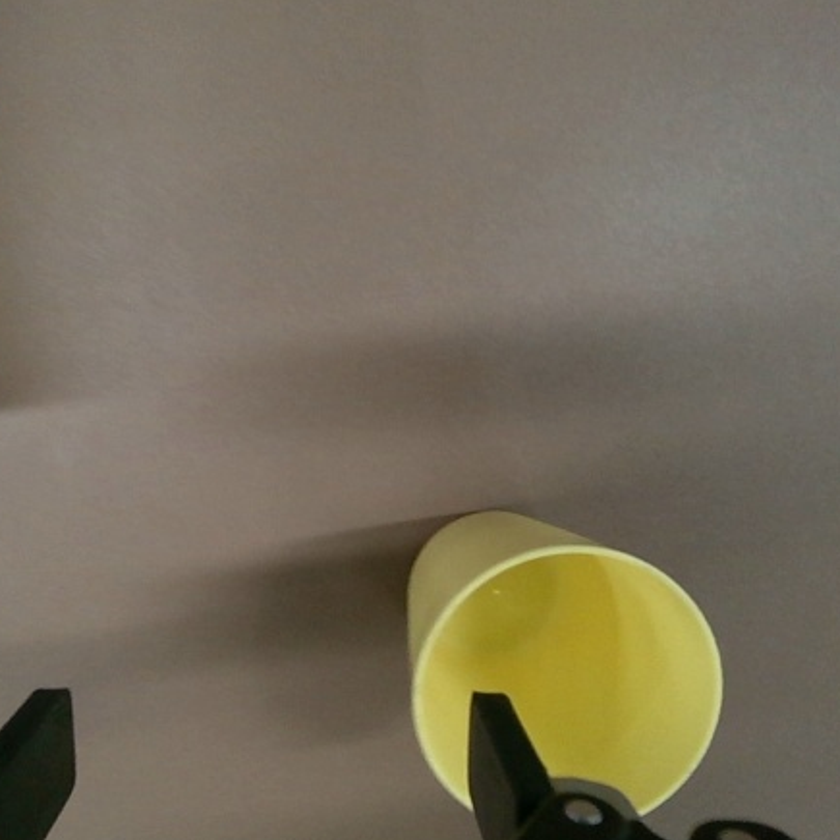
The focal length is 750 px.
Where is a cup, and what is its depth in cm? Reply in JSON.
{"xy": [553, 620], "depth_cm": 26.0}
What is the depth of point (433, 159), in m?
0.240
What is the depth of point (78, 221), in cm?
23.7
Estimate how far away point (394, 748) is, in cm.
27.1
